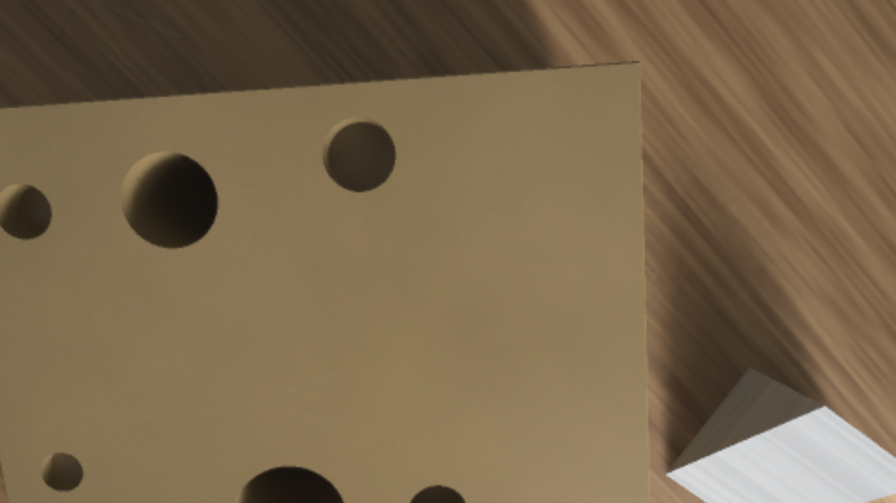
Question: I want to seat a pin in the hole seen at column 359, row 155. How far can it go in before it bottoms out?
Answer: 1.1 cm

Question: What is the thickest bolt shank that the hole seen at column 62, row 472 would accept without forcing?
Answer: 1.0 cm

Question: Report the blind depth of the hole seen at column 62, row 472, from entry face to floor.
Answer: 0.5 cm

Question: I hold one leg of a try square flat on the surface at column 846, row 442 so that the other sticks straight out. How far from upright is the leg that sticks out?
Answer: 42 deg

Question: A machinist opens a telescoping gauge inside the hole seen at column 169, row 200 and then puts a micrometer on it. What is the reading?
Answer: 2.2 cm

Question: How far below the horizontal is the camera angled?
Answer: 84 deg

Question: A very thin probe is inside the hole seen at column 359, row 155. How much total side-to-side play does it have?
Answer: 1.7 cm

